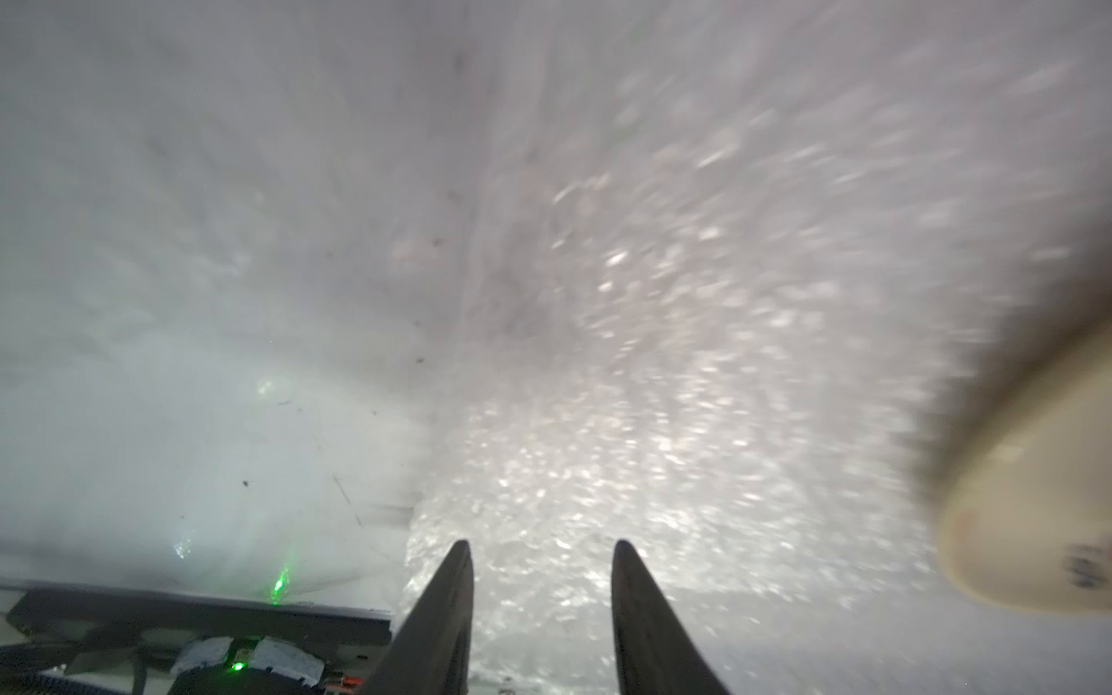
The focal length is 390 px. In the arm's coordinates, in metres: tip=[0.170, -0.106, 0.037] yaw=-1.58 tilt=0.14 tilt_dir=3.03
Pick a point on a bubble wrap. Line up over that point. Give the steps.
Bubble wrap: at (793, 233)
Going straight down, the gripper lands at: (552, 478)
Error right in the picture: about 0.046 m
Error up in the picture: about 0.069 m
Picture right, in the arm's axes = (cos(yaw), sin(yaw)) = (cos(-1.58), sin(-1.58)) = (-0.009, -1.000)
Picture up, in the arm's axes = (-sin(yaw), cos(yaw)) = (1.000, -0.009)
Move = error right * picture right + error up * picture up = 0.046 * (-0.009, -1.000) + 0.069 * (1.000, -0.009) = (0.069, -0.047) m
Target = tip + move = (0.170, -0.106) + (0.069, -0.047) = (0.239, -0.153) m
Length of the move = sqrt(0.069^2 + (-0.047)^2) = 0.083 m
Lined up before the move (within 0.02 m)? 0.083 >= 0.02, so no
